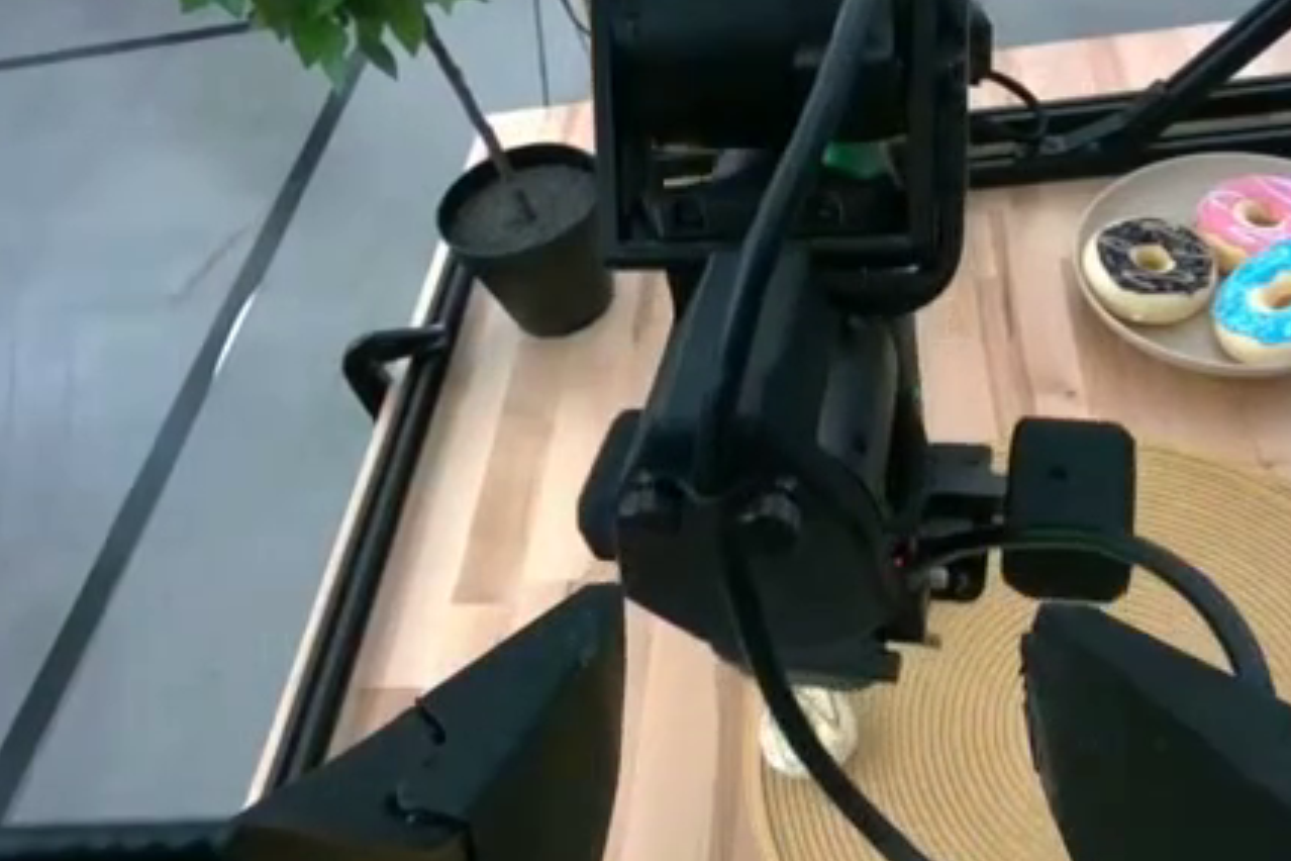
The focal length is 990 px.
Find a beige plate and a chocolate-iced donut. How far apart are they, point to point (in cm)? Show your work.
Beige plate: pixel (1165, 189), depth ≈ 67.3 cm
Chocolate-iced donut: pixel (1150, 259), depth ≈ 62.7 cm
Difference across the image ≈ 6.5 cm
Depth difference = 67.3 − 62.7 = 4.6 cm
Total distance = √(difference across the image² + depth difference²) = √(6.5² + 4.6²) = 8.0 cm
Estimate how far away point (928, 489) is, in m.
0.314
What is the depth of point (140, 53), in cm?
313.7
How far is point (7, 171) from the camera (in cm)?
284.1
